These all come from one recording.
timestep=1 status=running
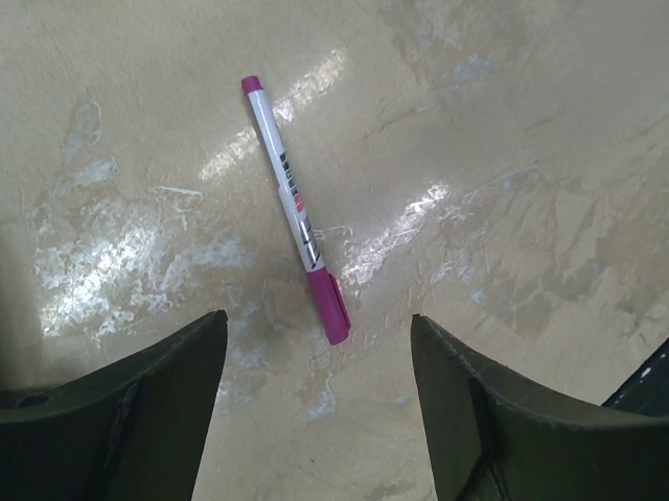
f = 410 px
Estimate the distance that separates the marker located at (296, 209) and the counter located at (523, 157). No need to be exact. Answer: about 14 centimeters
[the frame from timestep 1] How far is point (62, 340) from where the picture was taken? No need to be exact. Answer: about 20 centimeters
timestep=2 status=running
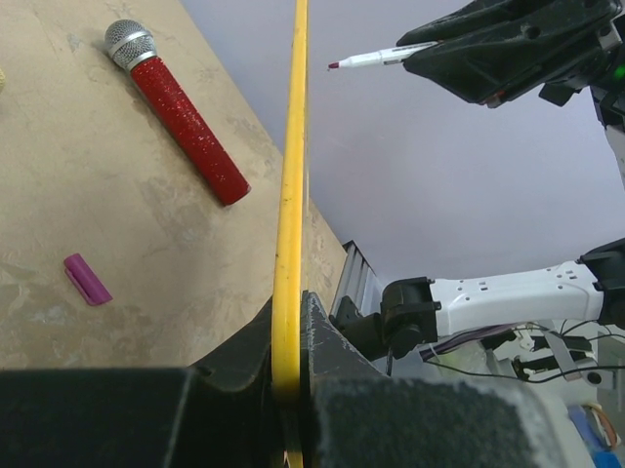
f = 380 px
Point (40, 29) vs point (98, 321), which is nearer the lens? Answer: point (98, 321)
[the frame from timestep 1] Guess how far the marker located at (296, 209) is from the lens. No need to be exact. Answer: about 20 centimeters
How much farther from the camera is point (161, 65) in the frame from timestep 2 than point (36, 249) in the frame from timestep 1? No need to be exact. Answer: 23 centimeters
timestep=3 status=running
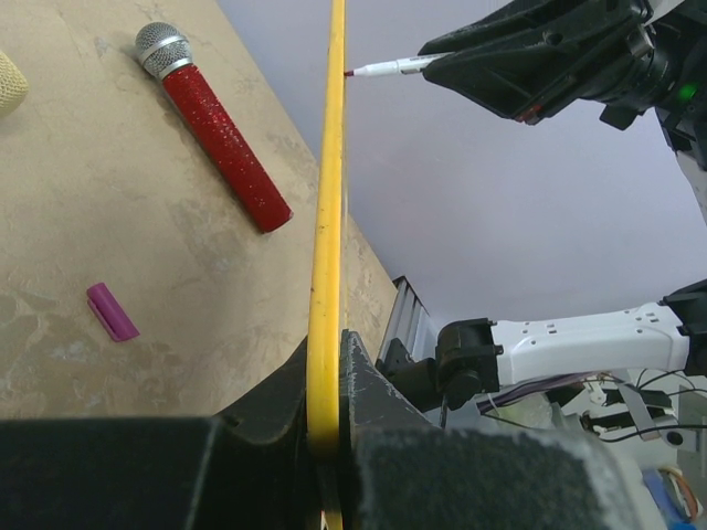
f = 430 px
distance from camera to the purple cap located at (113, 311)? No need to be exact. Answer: about 28 centimeters
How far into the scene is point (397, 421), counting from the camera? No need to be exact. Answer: about 8 centimeters
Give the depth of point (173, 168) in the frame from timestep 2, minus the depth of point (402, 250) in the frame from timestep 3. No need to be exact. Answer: -36 centimeters
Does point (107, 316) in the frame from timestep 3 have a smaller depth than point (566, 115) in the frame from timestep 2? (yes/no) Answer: yes
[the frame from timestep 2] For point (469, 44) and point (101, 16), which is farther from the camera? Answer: point (101, 16)
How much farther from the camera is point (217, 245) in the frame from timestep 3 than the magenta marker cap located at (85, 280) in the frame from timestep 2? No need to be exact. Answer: 13 centimeters
